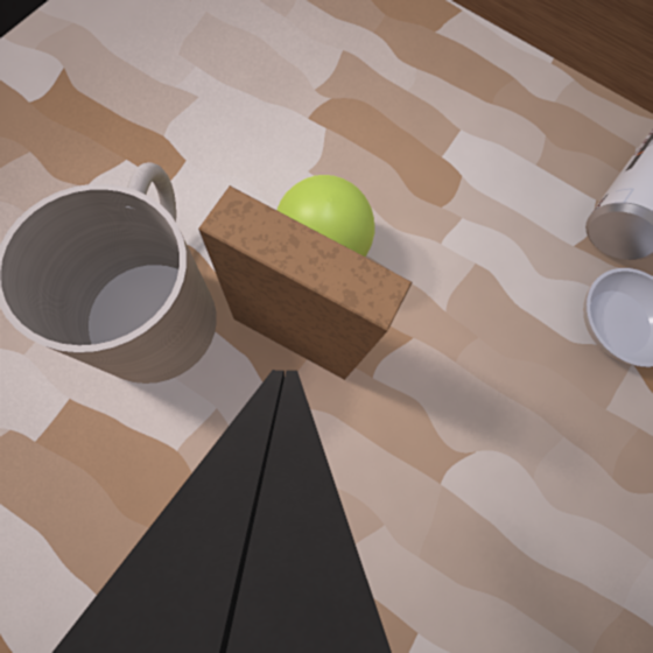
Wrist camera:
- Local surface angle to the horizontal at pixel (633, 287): 52°
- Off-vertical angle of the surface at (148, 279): 90°
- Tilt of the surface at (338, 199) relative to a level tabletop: 10°
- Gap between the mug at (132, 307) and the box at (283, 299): 1.2cm
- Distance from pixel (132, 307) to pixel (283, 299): 14.0cm
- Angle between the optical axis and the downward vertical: 17°
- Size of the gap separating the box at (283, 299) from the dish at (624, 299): 16.2cm
